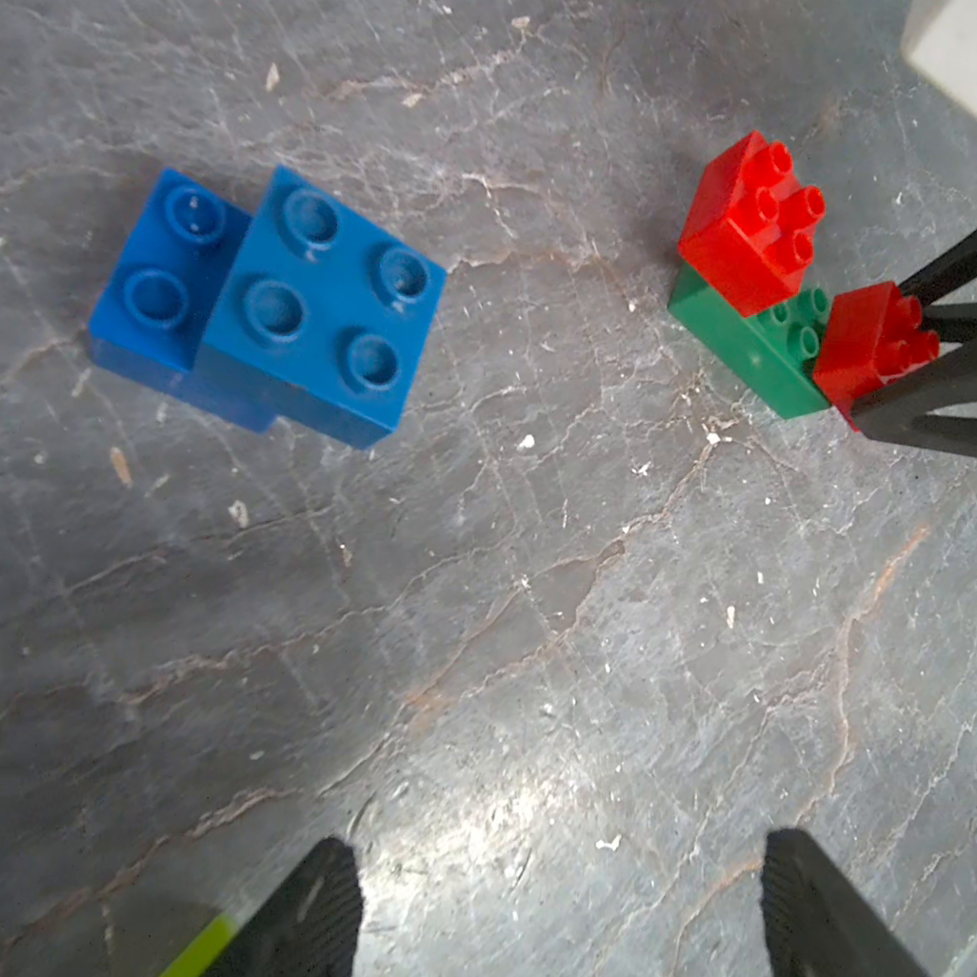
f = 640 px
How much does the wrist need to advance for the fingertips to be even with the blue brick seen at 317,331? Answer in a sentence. Ignoring sideways offset, the blue brick seen at 317,331 is ahead of the fingertips along the gripper's pointing direction by 4.4 centimeters.
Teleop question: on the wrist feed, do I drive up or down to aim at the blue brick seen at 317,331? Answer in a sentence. To face the blue brick seen at 317,331 head-on, the arm should shift in its camera frame up.
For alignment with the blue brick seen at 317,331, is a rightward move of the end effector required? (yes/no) No.
